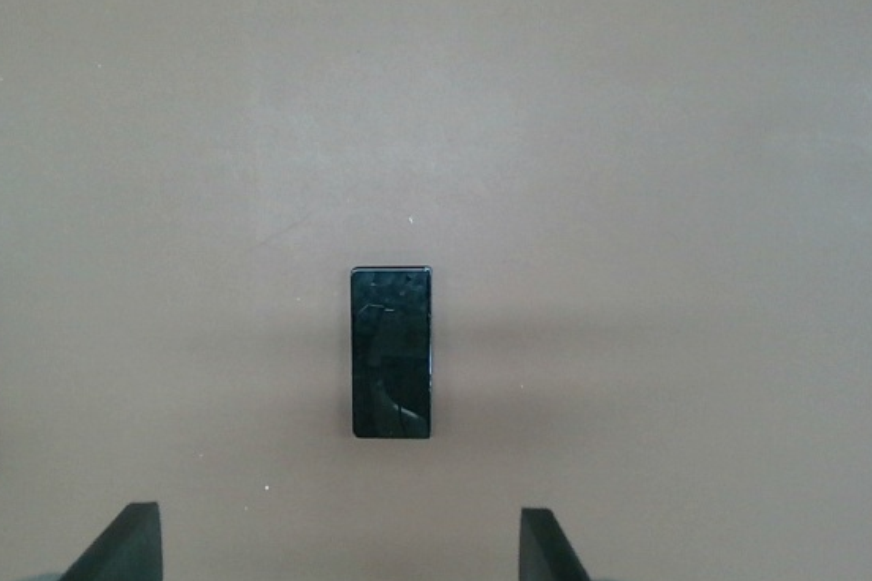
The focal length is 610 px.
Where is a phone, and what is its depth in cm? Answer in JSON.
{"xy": [390, 297], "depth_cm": 54.4}
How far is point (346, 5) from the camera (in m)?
0.525
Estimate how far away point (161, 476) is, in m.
0.577
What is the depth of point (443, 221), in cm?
54.3
